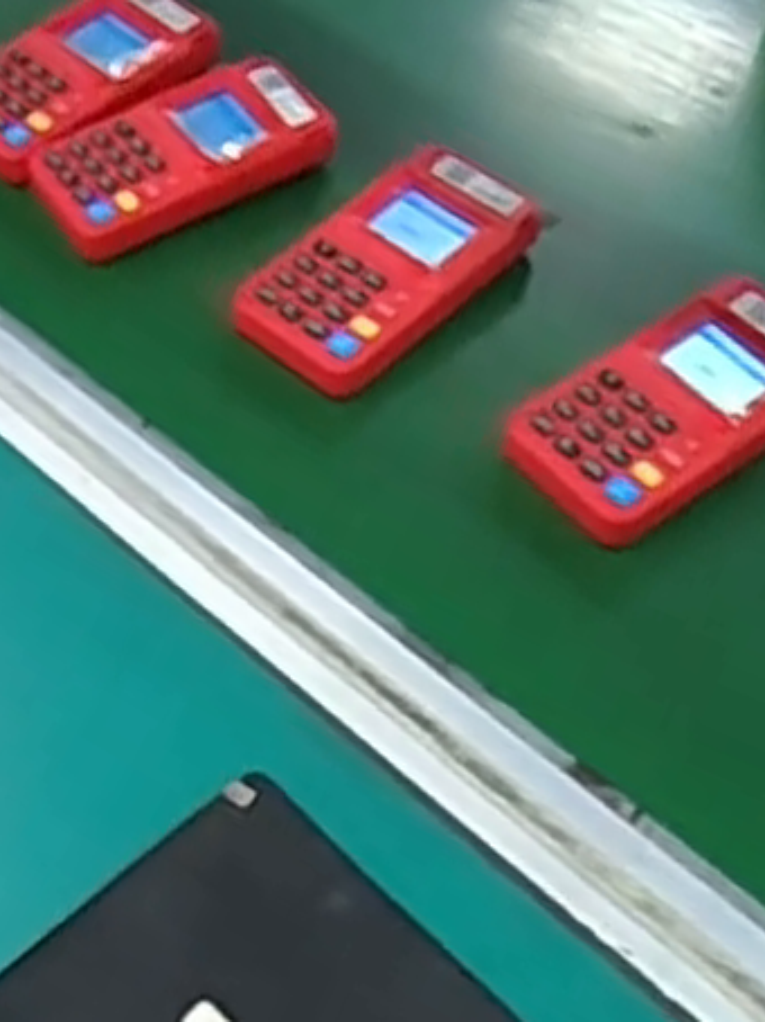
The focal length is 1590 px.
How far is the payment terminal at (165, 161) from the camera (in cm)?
67.2
